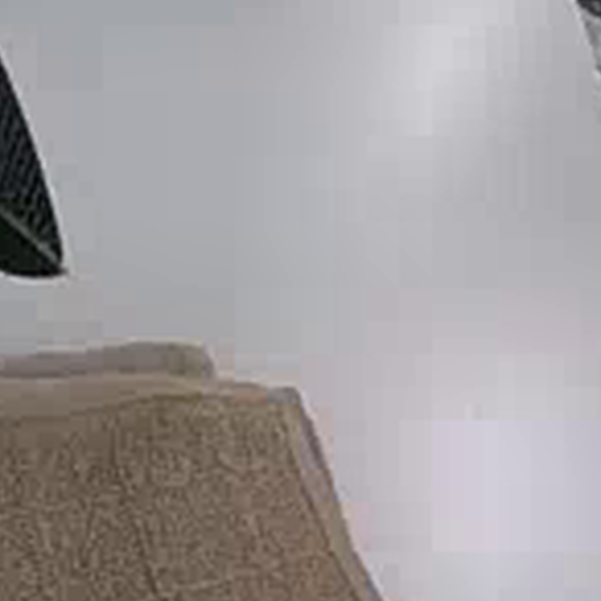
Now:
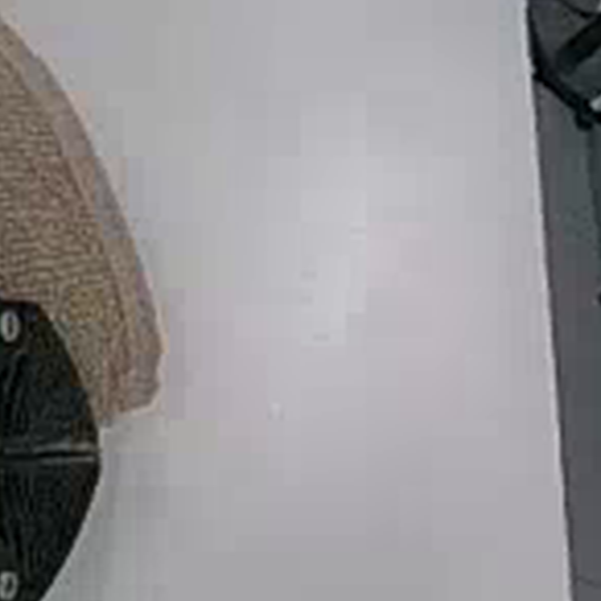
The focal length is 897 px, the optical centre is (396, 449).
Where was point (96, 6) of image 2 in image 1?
[387, 454]
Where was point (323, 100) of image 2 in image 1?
[554, 472]
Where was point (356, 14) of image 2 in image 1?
[559, 384]
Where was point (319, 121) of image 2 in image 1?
[556, 492]
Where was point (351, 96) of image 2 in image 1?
[573, 460]
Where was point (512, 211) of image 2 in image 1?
out of view
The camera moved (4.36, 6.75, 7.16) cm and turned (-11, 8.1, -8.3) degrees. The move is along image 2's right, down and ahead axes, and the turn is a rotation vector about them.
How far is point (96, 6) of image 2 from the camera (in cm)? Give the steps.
Same point in image 1: (387, 454)
Lens distortion: small
With the camera's turn undone = (387, 454) rotated by (11, -8.1, 8.3) degrees = (270, 268)
Shift in y = 268 − 6 = 262 px
Pixels from centre = 268 − 449 = -181 px
Depth = (focal length × move down − pixels from centre × move ahead) ÷ shift = (897 × 6.75 − (-181) × 7.16) ÷ 262 = (6054.75 − (-1295.96)) ÷ 262 = 7350.71 ÷ 262 = 28.1 cm
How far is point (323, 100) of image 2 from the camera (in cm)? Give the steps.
Same point in image 1: (554, 472)
Lens distortion: small
With the camera's turn undone = (554, 472) rotated by (11, -8.1, 8.3) degrees = (434, 313)
Shift in y = 313 − 100 = 213 px
Pixels from centre = 313 − 449 = -136 px
Depth = (focal length × move down − pixels from centre × move ahead) ÷ shift = (897 × 6.75 − (-136) × 7.16) ÷ 213 = (6054.75 − (-973.76)) ÷ 213 = 7028.51 ÷ 213 = 33.0 cm
